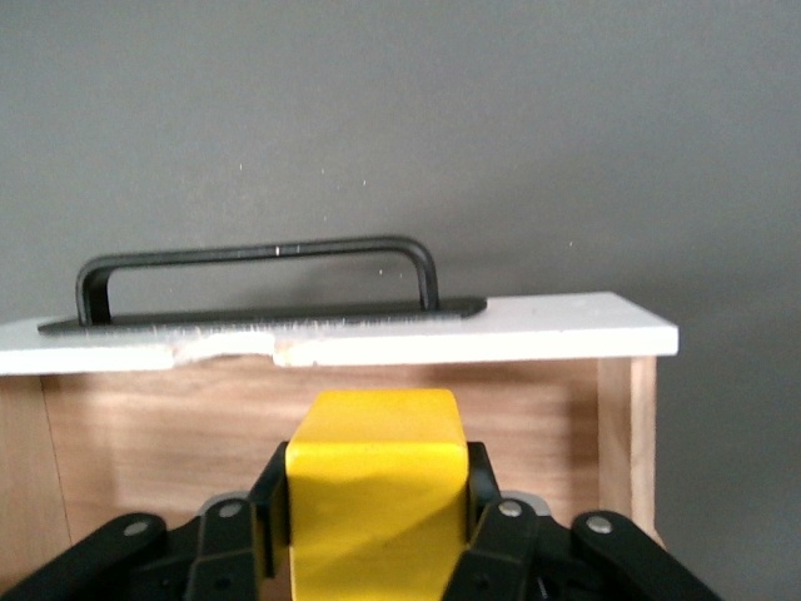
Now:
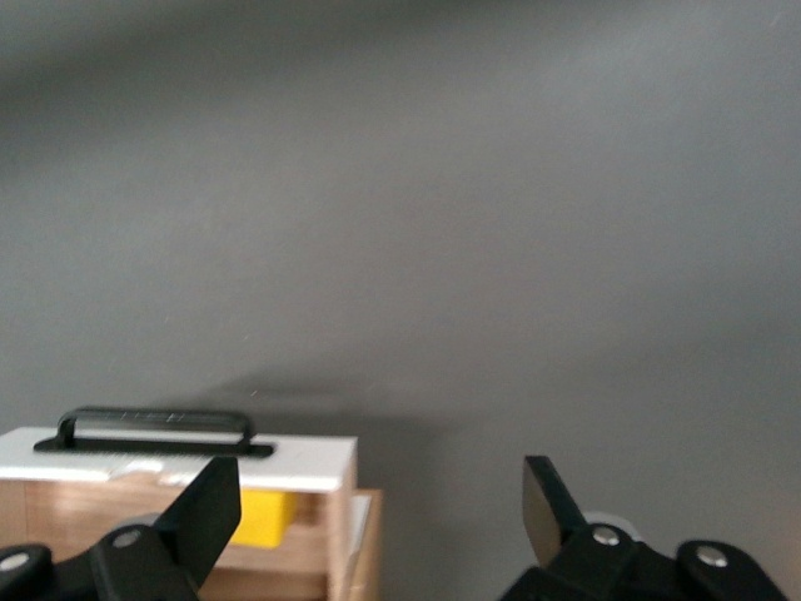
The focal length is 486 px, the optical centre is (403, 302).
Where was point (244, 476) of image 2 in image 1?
[458, 337]
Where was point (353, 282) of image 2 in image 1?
[537, 65]
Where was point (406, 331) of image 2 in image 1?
[628, 141]
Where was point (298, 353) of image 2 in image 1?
[450, 197]
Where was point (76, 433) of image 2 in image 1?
[112, 309]
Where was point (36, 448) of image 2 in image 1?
[44, 331]
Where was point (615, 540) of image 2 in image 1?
on the gripper
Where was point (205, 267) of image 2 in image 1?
[294, 68]
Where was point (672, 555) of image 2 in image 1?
on the gripper
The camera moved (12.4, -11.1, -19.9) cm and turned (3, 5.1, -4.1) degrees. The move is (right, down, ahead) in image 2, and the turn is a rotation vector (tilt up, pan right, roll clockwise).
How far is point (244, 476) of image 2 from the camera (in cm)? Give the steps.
Same point in image 1: (458, 337)
Lens distortion: small
Without the rotation = (458, 337) rotated by (-3, -5.1, 4.1) degrees = (411, 365)
Disparity in x = 411 - 244 = 167 px
Pixels from centre = 411 - 403 = 8 px
Depth = (focal length · move right - pixels from centre · move ahead) / disparity = (486 · 12.4 - 8 · (-19.9)) / 167 = (6026.4 - (-159.2)) / 167 = 6185.6 / 167 = 37.0 cm
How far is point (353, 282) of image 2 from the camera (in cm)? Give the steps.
Same point in image 1: (537, 65)
Lens distortion: small
Without the rotation = (537, 65) rotated by (-3, -5.1, 4.1) degrees = (504, 108)
Disparity in y = 108 - 282 = -174 px
Pixels from centre = 108 - 302 = -194 px
Depth = (focal length · move down - pixels from centre · move ahead) / disparity = (486 · (-11.1) - (-194) · (-19.9)) / (-174) = (-5394.6 - 3860.6) / (-174) = -9255.2 / (-174) = 53.2 cm
